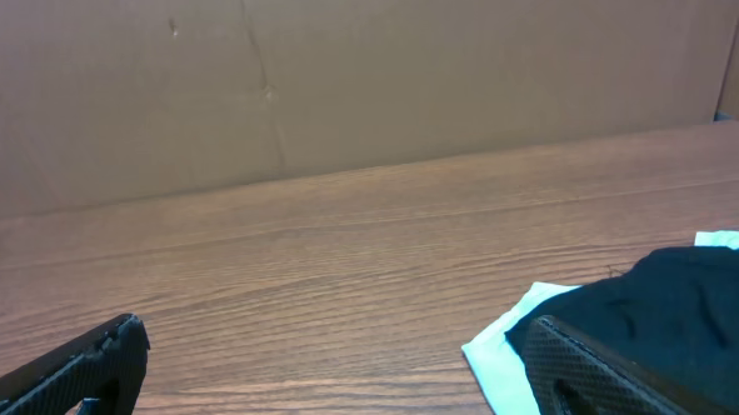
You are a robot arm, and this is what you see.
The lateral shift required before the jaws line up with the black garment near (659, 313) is 24 centimetres to the right.
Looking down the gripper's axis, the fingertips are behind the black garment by 16 centimetres.
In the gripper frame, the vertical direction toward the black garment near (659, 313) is down.
